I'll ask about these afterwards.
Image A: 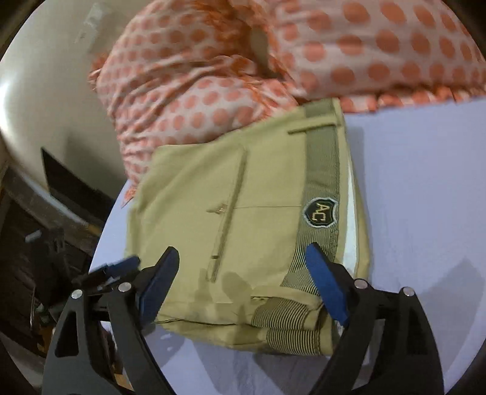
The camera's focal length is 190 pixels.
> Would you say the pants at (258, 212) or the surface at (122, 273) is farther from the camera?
Farther: the surface at (122, 273)
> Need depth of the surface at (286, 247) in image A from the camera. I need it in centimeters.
About 12.1 centimetres.
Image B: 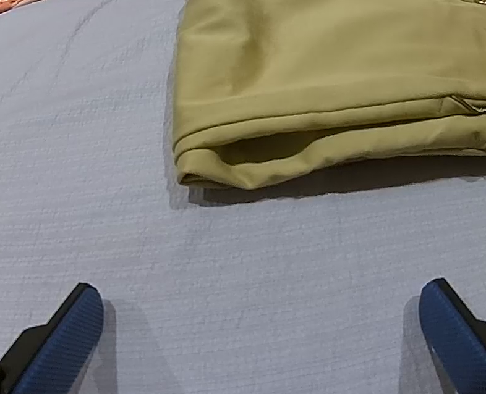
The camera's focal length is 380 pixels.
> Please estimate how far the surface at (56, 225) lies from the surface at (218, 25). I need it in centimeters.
Estimated: 11.5 centimetres.
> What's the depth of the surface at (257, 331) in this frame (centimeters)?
The surface at (257, 331) sits about 11.1 centimetres away.
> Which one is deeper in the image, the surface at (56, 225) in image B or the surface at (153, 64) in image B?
The surface at (153, 64) in image B, it's more distant.
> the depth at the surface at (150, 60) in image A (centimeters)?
26.4 centimetres, roughly.
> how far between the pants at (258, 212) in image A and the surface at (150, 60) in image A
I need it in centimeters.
About 36.6 centimetres.
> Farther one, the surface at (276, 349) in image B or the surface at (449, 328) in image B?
The surface at (276, 349) in image B.
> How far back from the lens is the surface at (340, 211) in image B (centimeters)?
13.4 centimetres or so.
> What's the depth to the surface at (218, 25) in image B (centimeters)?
16.7 centimetres or so.
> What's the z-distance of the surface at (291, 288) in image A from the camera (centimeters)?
9.9 centimetres from the camera.
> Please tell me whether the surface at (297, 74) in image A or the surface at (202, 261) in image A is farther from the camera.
That would be the surface at (297, 74) in image A.
